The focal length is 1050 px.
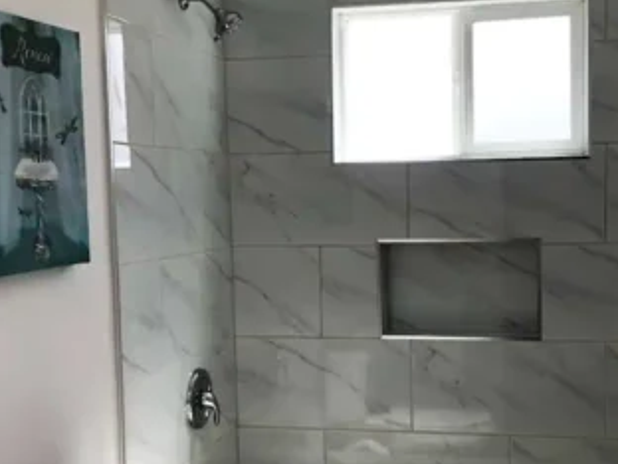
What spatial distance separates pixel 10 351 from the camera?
2.18 metres

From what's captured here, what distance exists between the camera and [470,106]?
3.35 meters

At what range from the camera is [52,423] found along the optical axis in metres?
2.35

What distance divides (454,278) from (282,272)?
0.56 metres

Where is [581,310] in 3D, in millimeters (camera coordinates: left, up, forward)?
(-823, -236, 3128)

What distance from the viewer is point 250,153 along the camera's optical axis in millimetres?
3415

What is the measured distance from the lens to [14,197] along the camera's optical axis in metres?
2.16

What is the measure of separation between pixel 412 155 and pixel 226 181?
61cm

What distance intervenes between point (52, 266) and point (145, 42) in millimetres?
806

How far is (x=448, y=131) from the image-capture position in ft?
11.1

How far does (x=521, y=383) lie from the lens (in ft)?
10.5

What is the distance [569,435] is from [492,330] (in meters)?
0.40

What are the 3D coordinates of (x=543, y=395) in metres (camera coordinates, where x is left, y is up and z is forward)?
(-0.72, -0.50, 3.19)

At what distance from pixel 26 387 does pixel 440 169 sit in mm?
1506

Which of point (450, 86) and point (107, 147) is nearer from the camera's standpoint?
point (107, 147)

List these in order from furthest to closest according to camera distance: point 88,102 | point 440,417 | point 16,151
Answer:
point 440,417
point 88,102
point 16,151

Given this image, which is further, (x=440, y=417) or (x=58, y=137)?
(x=440, y=417)

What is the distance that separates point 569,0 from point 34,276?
1.84m

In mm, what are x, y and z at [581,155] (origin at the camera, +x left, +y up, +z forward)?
(-828, 232, 3164)

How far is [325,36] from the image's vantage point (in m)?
3.32

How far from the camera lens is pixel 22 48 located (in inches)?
86.7

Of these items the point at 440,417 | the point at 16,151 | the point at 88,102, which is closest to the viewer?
the point at 16,151

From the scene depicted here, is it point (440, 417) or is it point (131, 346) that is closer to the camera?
point (131, 346)
